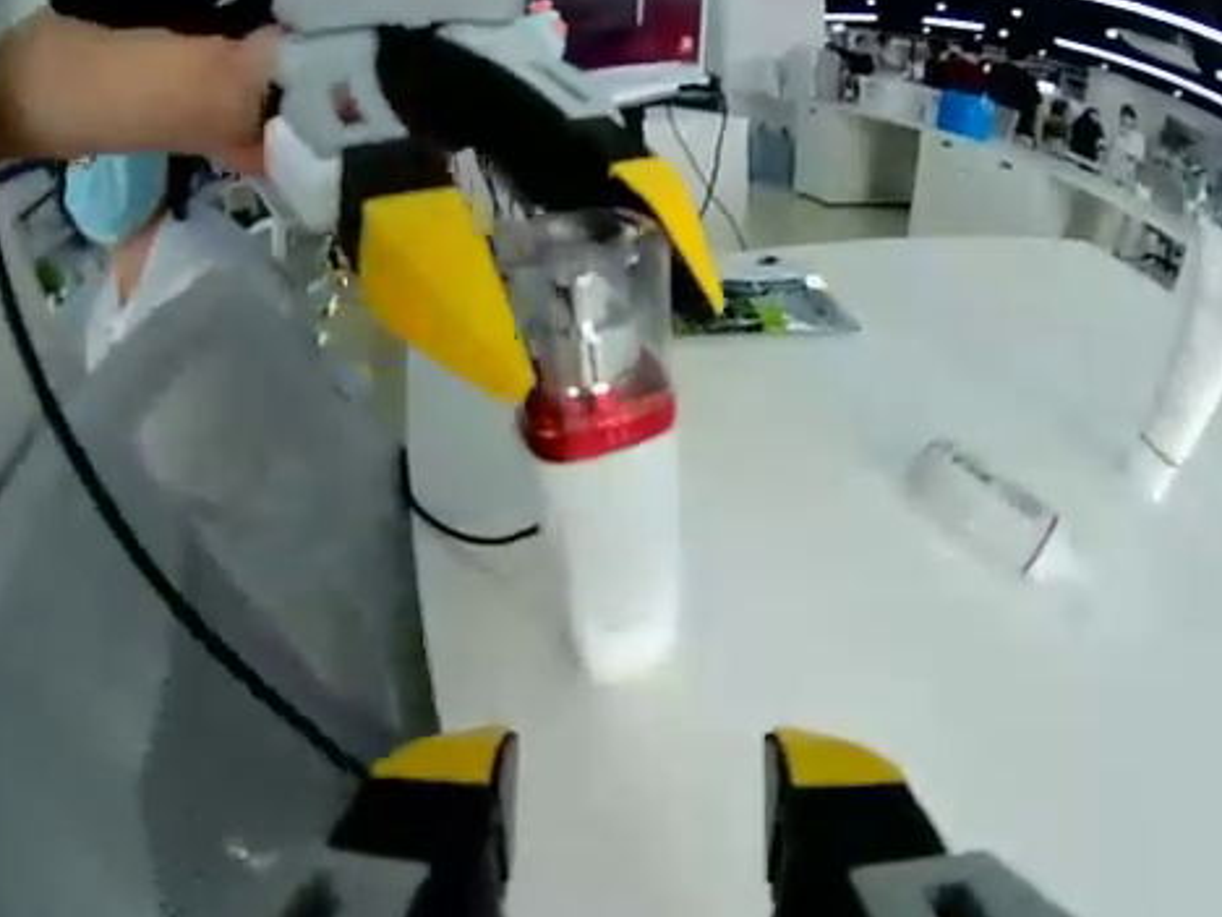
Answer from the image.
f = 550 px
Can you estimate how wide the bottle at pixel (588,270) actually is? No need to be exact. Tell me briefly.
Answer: Looks like 37 millimetres.
